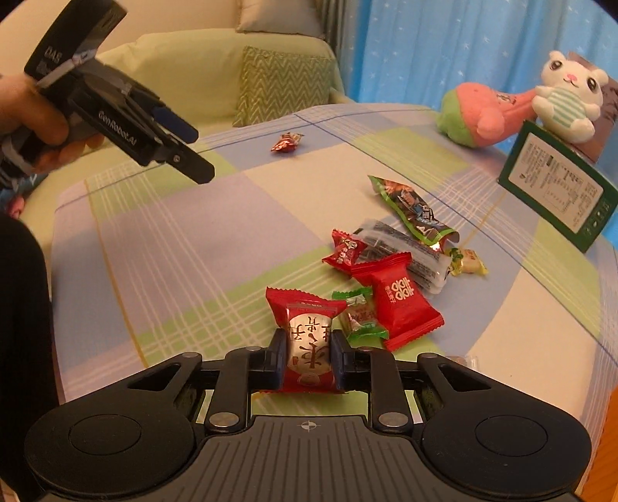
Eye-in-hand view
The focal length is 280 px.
the point at (346, 242) camera distance (centimetres): 21.8
the point at (428, 226) camera distance (centimetres): 24.4
the point at (263, 301) camera distance (centimetres): 19.7
the point at (192, 248) camera distance (centimetres): 22.3
